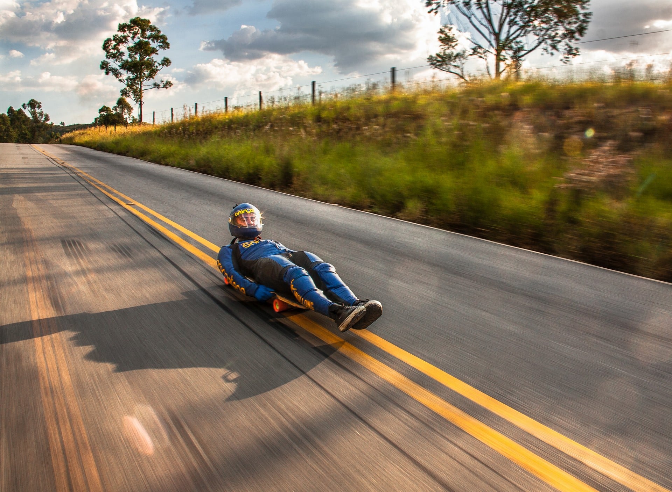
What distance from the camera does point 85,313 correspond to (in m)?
3.98

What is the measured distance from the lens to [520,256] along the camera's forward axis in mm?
5758

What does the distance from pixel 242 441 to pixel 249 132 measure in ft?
59.4

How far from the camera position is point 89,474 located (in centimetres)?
214

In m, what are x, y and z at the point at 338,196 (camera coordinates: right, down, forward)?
(0.06, -1.06, 10.14)

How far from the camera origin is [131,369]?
3.07m

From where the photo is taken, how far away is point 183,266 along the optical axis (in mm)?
5273

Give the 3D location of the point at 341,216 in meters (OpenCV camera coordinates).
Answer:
(0.10, -0.53, 8.27)

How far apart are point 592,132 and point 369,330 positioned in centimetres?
796

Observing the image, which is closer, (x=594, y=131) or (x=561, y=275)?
(x=561, y=275)

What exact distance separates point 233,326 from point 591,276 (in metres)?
3.79

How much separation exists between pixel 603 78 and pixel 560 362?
32.0 ft

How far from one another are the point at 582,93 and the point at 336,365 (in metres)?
9.93

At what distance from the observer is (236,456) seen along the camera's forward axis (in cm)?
225

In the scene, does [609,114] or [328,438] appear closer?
[328,438]

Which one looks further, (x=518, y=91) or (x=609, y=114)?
(x=518, y=91)

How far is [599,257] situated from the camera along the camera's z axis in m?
5.93

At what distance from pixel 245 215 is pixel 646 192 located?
5.91 metres

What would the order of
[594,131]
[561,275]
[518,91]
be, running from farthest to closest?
[518,91] > [594,131] > [561,275]

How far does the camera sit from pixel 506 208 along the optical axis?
729 centimetres

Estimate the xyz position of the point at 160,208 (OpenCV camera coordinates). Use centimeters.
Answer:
(-323, -69, 866)

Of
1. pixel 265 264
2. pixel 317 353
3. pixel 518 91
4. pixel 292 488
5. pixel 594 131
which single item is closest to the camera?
pixel 292 488

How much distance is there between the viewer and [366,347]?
11.1 feet
